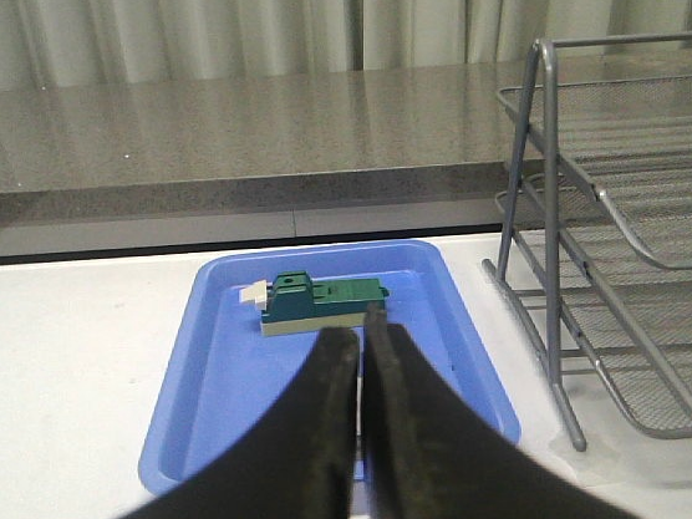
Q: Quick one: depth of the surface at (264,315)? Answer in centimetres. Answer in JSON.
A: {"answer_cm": 58}
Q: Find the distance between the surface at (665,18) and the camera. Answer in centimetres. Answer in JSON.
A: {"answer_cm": 121}
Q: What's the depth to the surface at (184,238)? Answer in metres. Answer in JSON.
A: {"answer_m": 0.76}
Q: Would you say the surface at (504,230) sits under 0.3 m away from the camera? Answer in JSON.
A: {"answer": false}
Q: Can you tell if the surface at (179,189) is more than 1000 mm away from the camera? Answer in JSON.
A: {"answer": false}
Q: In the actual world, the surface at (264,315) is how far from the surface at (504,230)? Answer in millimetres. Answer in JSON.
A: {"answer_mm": 249}
